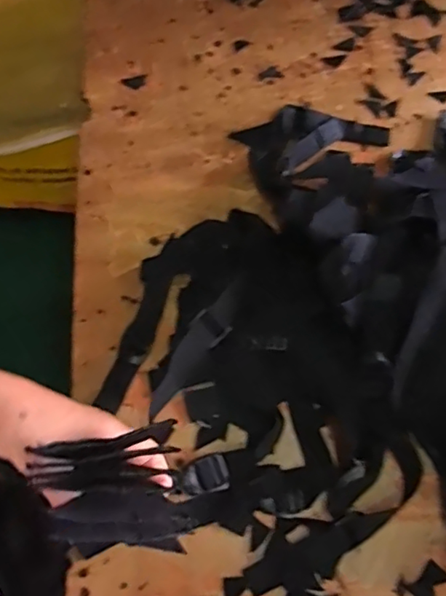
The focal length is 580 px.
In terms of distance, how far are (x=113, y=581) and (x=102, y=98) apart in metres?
0.516

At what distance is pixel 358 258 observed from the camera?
1.669ft

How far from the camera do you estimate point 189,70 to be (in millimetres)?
701

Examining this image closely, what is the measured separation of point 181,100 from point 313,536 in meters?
0.492

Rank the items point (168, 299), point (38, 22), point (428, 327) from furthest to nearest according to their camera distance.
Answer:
1. point (38, 22)
2. point (168, 299)
3. point (428, 327)

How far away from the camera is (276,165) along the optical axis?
2.074ft

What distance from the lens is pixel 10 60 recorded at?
90.6 centimetres

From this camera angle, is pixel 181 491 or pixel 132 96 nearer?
pixel 181 491

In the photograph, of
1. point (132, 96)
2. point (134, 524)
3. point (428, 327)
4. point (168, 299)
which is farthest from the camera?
point (132, 96)

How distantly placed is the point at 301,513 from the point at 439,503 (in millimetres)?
122

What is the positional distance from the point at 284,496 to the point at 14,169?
3.108 ft

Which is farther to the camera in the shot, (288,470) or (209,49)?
(209,49)

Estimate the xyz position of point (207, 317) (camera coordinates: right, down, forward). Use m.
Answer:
(-0.014, 0.018, 0.532)

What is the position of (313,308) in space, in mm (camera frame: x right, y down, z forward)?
(83, 10, 533)

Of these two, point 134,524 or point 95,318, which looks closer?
point 134,524

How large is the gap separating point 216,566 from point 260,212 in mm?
351

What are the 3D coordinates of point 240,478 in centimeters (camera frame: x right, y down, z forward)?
(1.6, 16.2, 52.0)

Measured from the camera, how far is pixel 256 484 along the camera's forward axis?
51.6 centimetres

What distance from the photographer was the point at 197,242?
1.969 ft

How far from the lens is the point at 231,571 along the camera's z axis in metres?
0.505

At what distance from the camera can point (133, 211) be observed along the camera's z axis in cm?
62.7

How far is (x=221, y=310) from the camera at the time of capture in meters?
0.532

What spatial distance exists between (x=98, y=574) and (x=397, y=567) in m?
0.261
